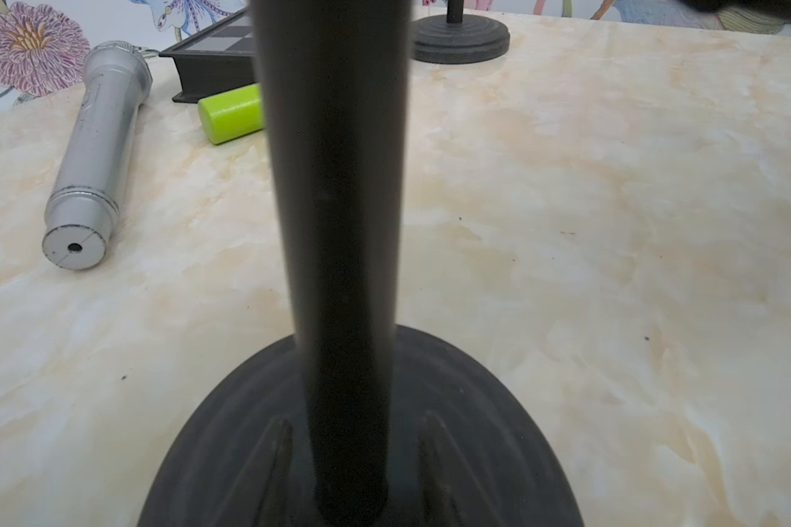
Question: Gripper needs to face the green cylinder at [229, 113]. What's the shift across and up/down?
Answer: Left 0.088 m / up 0.010 m.

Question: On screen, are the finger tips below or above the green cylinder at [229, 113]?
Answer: Below.

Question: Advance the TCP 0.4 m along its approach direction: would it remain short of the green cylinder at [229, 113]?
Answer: No.

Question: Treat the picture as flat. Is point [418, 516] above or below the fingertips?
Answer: Below.

